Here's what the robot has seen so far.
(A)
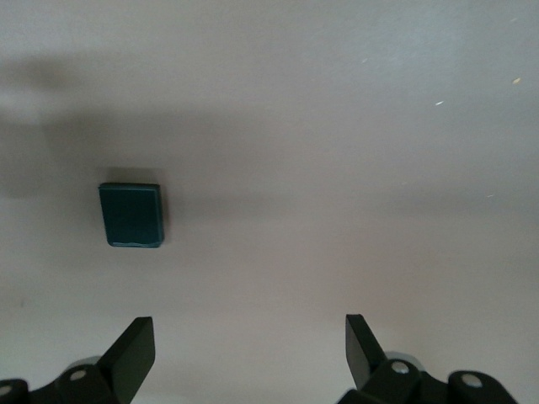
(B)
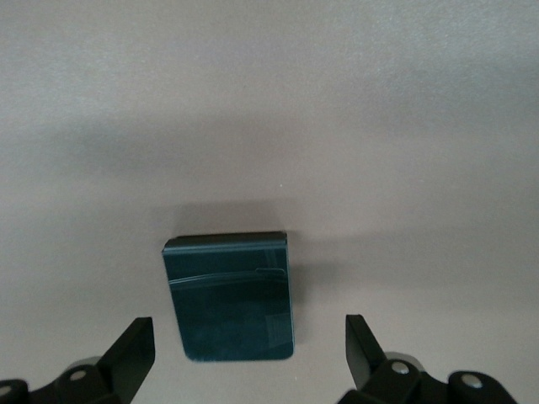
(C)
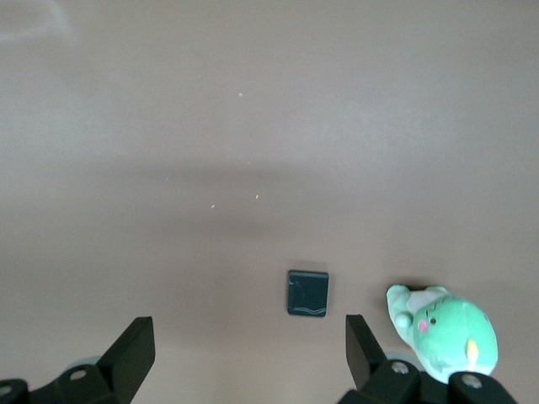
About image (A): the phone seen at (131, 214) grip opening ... 2.9 in
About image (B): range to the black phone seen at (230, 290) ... 7.3 in
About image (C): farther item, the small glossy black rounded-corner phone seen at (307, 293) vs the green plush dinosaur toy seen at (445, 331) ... The small glossy black rounded-corner phone
